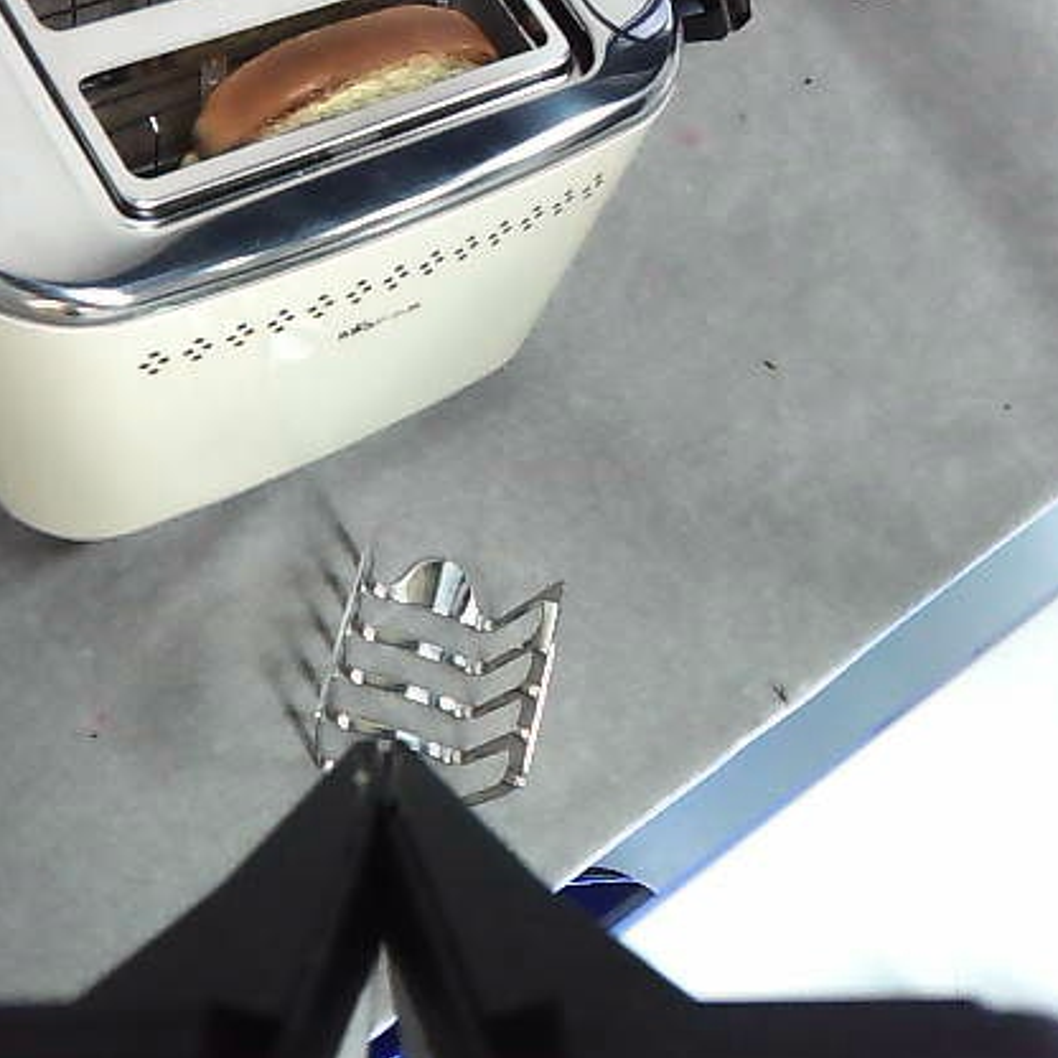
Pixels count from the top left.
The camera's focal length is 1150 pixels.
depth to the toaster (millimeters): 304
line length the toaster @ <148, 326> to the bread @ <392, 52> (millimeters): 112
the bread z-depth (millimeters): 336
the bread long side (millimeters): 89
